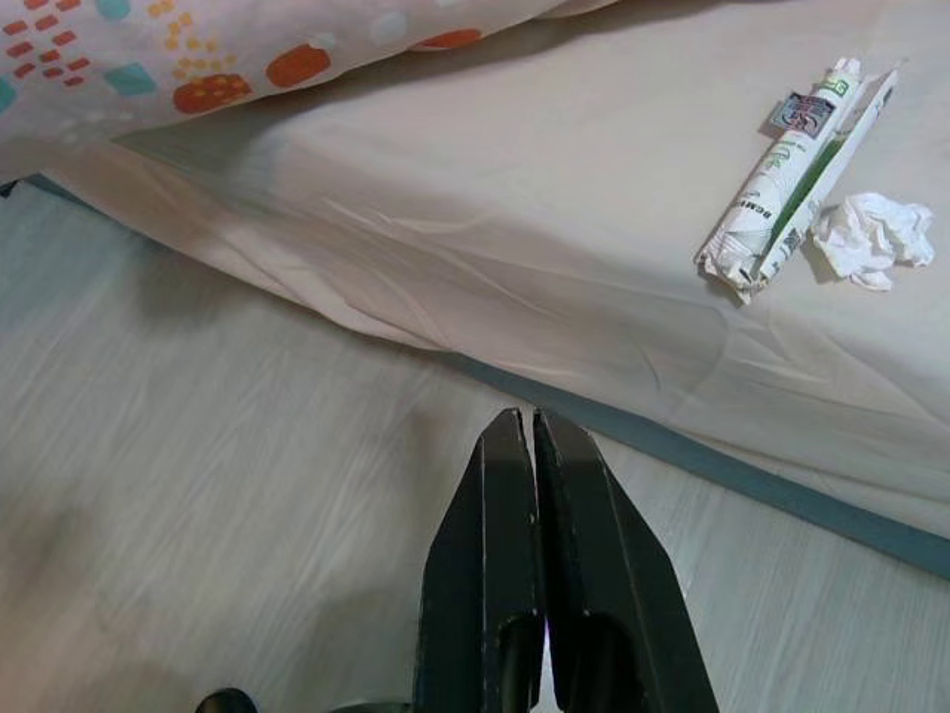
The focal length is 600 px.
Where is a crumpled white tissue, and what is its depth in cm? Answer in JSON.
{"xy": [872, 235], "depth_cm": 26.4}
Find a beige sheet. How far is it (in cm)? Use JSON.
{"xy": [490, 165], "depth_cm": 30.9}
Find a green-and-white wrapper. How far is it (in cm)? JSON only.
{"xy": [796, 170], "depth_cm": 27.8}
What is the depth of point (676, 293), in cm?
29.3
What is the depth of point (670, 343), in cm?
32.9
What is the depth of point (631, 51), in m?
0.320
